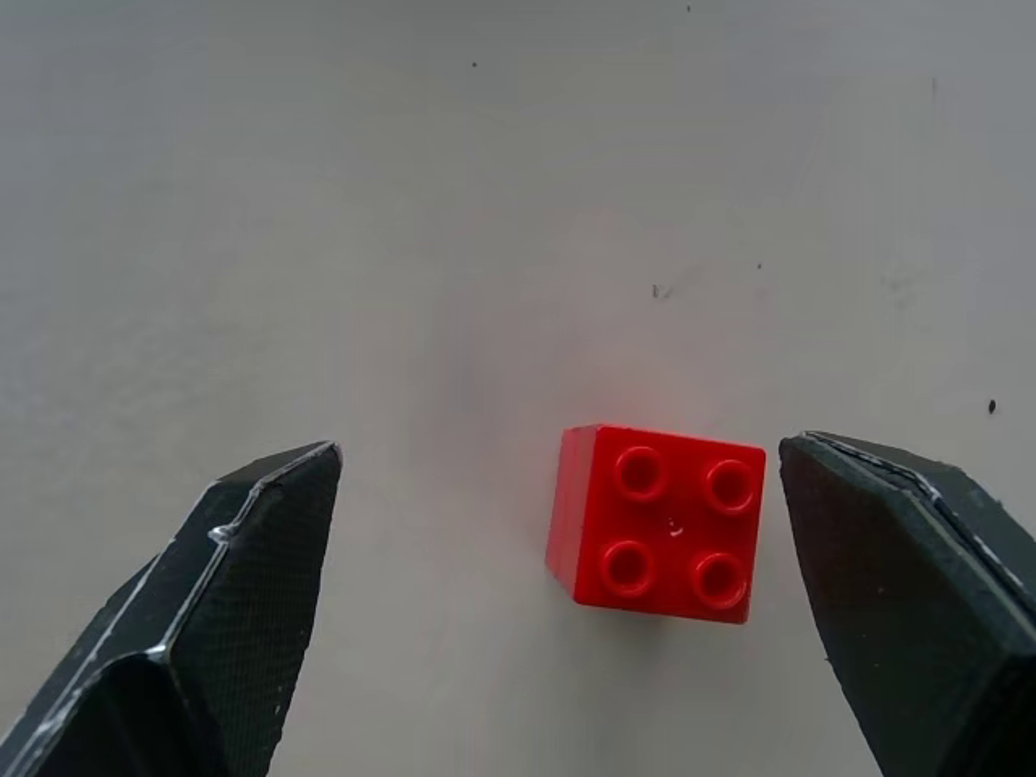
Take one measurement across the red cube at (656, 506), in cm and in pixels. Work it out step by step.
Actual span ≈ 3.0 cm
Endpoints: (643, 613), (666, 435)
Apparent span = √((666 − 643)² + (613 − 435)²) = 179 px
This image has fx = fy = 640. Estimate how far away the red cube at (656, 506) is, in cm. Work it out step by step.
Distance = focal length × actual span / apparent span = 640 × 3.0 / 179 = 10.7 cm
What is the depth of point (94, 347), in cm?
12.9
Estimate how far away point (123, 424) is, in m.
0.129
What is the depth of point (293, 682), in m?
0.080
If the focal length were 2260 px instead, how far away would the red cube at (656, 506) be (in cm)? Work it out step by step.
Distance = focal length × actual span / apparent span = 2260 × 3.0 / 179 = 37.9 cm
